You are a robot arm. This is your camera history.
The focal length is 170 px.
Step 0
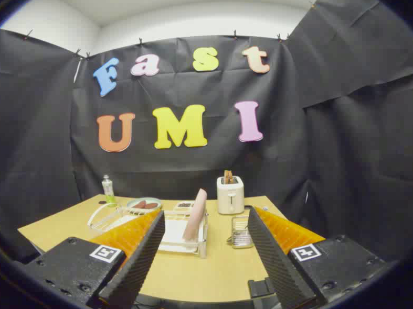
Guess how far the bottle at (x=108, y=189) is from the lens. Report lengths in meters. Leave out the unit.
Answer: 0.792
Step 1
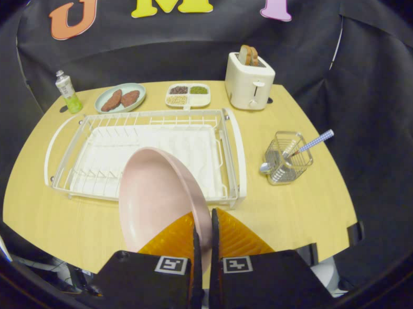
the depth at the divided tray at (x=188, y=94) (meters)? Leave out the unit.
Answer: 0.590
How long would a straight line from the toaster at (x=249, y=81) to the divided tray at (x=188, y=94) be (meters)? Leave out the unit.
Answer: 0.244
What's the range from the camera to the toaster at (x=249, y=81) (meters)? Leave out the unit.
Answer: 0.445
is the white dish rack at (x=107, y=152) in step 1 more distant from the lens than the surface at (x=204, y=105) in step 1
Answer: No.
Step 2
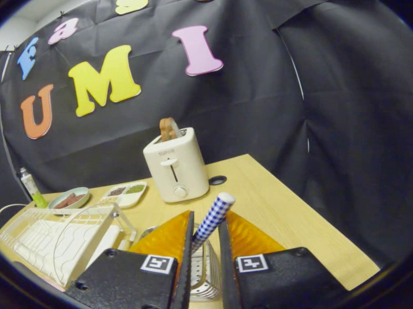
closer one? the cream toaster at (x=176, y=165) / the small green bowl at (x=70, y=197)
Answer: cream toaster
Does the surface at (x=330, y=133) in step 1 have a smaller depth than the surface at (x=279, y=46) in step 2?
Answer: Yes.
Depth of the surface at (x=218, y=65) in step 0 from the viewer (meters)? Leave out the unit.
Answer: 1.077
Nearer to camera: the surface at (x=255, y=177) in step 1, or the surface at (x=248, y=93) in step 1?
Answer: surface at (x=255, y=177) in step 1
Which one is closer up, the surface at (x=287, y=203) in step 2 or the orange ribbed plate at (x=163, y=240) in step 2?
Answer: orange ribbed plate at (x=163, y=240) in step 2
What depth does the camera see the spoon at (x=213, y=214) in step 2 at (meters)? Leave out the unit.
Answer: 0.106
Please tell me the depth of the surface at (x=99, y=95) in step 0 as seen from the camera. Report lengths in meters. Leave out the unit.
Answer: 1.022
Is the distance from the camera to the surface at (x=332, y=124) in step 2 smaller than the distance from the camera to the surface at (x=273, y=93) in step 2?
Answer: Yes.
